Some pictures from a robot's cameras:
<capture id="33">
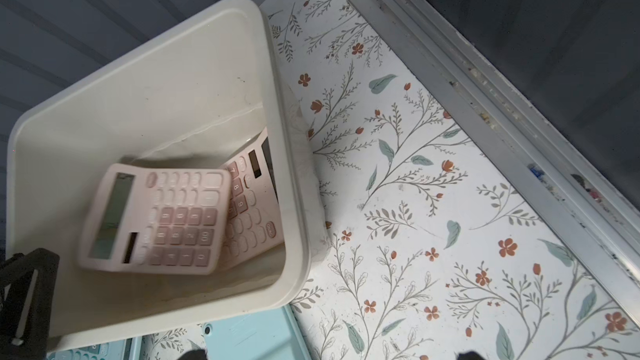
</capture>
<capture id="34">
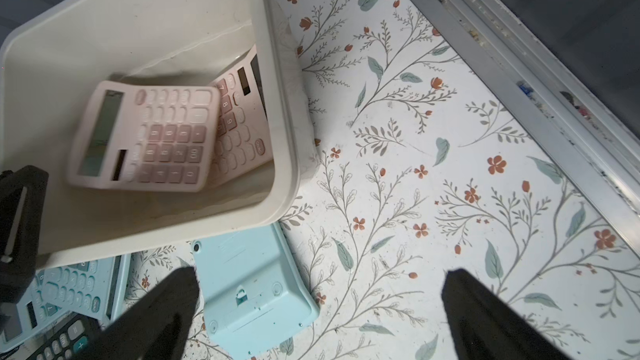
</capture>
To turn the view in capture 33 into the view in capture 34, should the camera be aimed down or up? down
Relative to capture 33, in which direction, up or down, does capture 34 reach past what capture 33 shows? down
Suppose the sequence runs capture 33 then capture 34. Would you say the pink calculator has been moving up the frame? yes
